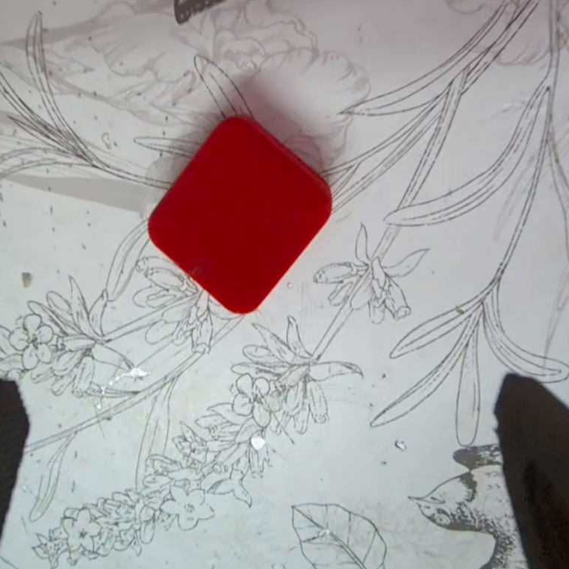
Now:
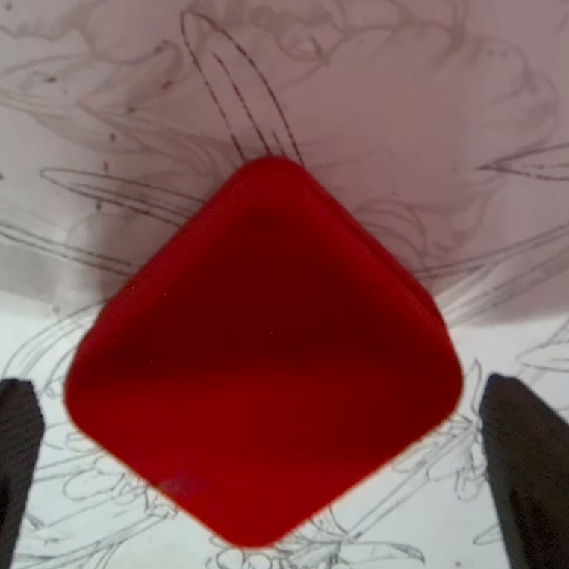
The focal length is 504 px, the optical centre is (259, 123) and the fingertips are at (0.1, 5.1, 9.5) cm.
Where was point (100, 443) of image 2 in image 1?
[165, 252]
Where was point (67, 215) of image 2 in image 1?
[146, 161]
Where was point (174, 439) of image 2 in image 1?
[198, 244]
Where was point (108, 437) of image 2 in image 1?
[167, 249]
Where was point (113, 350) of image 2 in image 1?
[169, 200]
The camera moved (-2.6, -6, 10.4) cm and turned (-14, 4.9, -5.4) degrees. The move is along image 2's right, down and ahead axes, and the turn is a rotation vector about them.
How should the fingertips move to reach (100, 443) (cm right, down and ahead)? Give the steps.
In image 1: (165, 252)
Lens distortion: small
Without the rotation = (165, 252) rotated by (14, -4.9, 5.4) degrees = (117, 116)
Parallax in y = 116 - 443 = -327 px
Pixels from centre = 116 - 123 = -7 px
Depth = (focal length · move down - pixels from centre · move ahead) / parallax = (504 · (-6) - (-7) · 10.4) / (-327) = (-3024 - (-72.8)) / (-327) = -2951.2 / (-327) = 9.0 cm
Right of the camera ≈ -2.9 cm
Down from the camera ≈ 5.4 cm
Offset = (right, down, depth) - fingertips = (-2.9, 5.4, 9.0) - (0.1, 5.1, 9.5) = (-3.0, 0.3, -0.5) cm
Between the fingers? maybe
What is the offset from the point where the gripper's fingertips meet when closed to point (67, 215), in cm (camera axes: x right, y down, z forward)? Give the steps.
In image 1: (146, 161)
Lens distortion: small
Without the rotation = (146, 161) rotated by (14, -4.9, 5.4) degrees = (100, 23)
Parallax in y = 23 - 215 = -192 px
Pixels from centre = 23 - 123 = -100 px
Depth = (focal length · move down - pixels from centre · move ahead) / parallax = (504 · (-6) - (-100) · 10.4) / (-192) = (-3024 - (-1040)) / (-192) = -1984 / (-192) = 10.3 cm
Right of the camera ≈ -3.9 cm
Down from the camera ≈ 1.7 cm
Offset = (right, down, depth) - fingertips = (-3.9, 1.7, 10.3) - (0.1, 5.1, 9.5) = (-4.0, -3.4, 0.8) cm
Between the fingers? no
